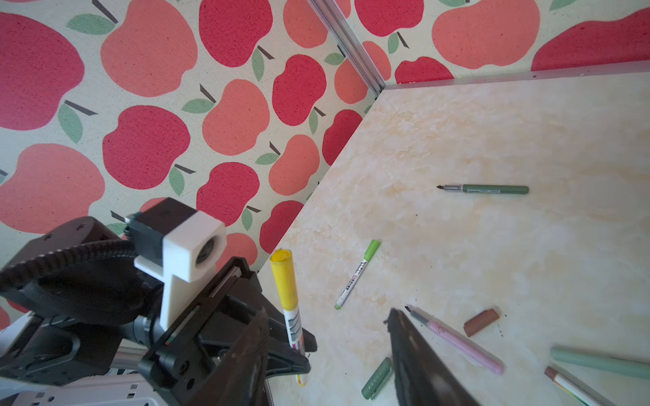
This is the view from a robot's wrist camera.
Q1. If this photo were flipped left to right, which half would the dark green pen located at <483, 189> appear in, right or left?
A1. Left.

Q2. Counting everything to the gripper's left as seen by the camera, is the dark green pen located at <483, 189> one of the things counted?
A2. No.

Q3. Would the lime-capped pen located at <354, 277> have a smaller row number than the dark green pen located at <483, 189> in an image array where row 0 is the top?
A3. No.

